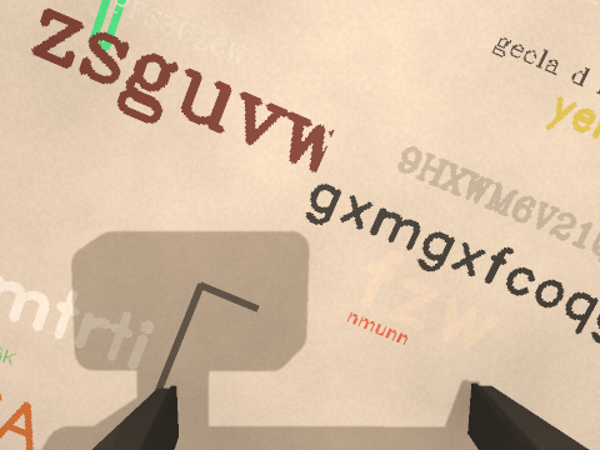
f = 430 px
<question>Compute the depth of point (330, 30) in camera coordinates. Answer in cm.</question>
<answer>9 cm</answer>
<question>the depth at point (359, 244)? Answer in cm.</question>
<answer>9 cm</answer>
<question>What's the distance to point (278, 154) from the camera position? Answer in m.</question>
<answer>0.09 m</answer>
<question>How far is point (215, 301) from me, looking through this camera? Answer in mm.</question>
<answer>96 mm</answer>
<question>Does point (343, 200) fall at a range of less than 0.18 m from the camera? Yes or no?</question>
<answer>yes</answer>
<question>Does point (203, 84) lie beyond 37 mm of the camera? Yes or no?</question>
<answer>yes</answer>
